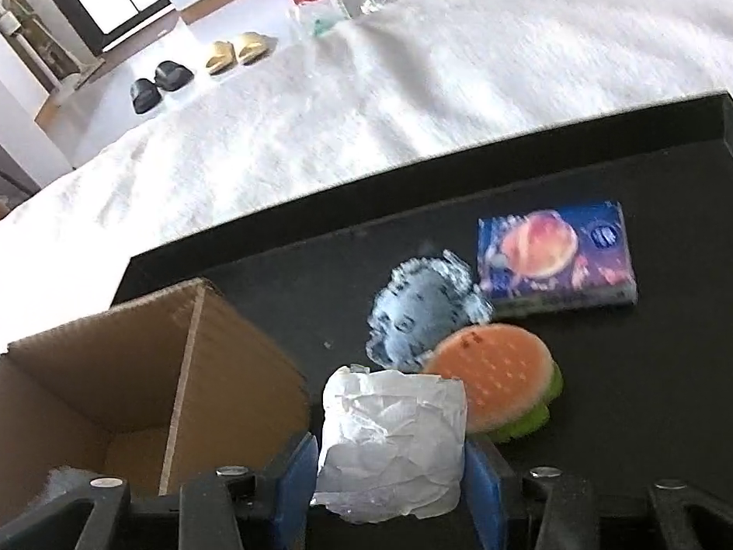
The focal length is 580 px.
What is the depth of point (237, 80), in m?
0.56
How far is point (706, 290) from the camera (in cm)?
22.4
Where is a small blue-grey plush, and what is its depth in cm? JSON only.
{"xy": [422, 315], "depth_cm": 25.4}
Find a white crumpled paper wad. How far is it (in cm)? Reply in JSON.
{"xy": [392, 447], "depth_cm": 12.4}
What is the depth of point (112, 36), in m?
2.64
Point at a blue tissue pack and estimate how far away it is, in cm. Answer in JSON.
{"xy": [554, 259], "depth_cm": 24.0}
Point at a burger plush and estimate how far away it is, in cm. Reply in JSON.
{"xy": [492, 384], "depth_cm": 21.2}
